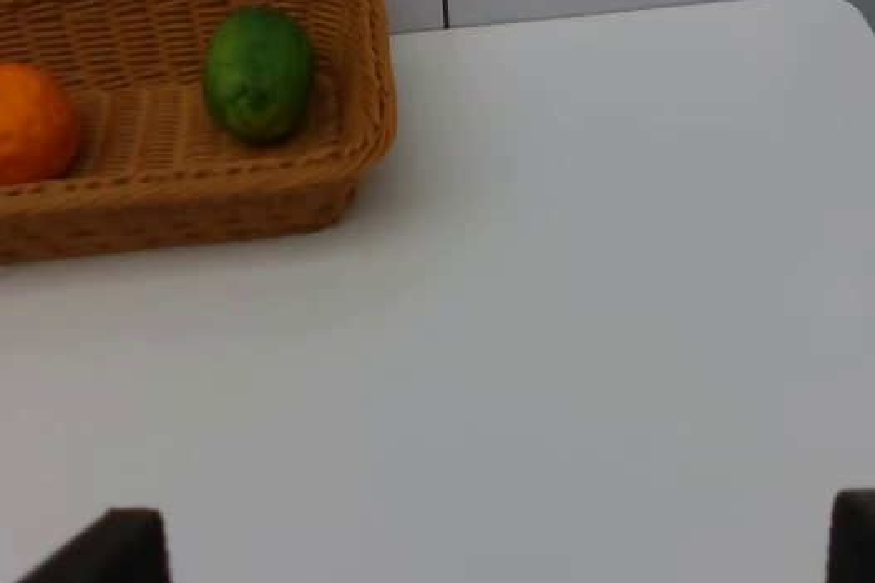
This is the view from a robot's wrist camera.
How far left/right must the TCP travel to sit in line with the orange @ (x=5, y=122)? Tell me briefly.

That's 22.0 centimetres left.

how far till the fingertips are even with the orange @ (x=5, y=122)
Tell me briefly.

Close to 37.6 centimetres.

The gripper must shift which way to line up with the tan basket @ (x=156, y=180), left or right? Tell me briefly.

Left!

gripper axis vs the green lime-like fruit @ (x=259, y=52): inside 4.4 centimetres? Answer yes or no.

no

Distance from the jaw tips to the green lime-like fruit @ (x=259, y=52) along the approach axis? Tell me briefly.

40.0 centimetres more.

